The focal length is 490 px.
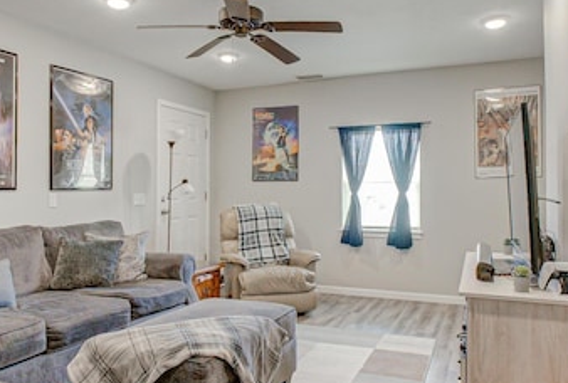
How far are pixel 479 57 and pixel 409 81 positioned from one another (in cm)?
81

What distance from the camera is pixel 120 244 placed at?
154 inches

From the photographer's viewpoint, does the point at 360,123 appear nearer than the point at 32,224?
No

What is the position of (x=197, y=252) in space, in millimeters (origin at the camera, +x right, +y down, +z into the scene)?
(-1116, 778, 6228)

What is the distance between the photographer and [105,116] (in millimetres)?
4643

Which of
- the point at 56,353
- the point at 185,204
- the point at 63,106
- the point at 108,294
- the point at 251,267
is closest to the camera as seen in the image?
the point at 56,353

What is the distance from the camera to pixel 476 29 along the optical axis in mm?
4165

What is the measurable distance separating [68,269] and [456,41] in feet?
12.7

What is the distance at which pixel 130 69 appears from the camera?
499 cm

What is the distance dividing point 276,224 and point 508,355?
3699 millimetres

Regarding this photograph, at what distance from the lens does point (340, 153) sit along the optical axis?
6.00 meters

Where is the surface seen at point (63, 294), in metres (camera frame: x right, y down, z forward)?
(-1.58, 0.73, 3.44)

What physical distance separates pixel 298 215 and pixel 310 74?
1.75 m

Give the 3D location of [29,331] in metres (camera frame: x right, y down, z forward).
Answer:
(-1.42, 0.78, 2.69)

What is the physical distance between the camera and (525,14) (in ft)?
12.5

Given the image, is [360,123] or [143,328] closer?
[143,328]

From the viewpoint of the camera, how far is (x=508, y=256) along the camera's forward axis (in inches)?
106

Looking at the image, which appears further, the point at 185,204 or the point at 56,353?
the point at 185,204

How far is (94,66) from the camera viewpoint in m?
4.55

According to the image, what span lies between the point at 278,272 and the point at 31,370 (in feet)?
8.51

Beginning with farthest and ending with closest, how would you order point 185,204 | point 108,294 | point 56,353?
point 185,204 → point 108,294 → point 56,353

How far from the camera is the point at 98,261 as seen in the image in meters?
3.73

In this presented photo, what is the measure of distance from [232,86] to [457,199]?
3.10 metres
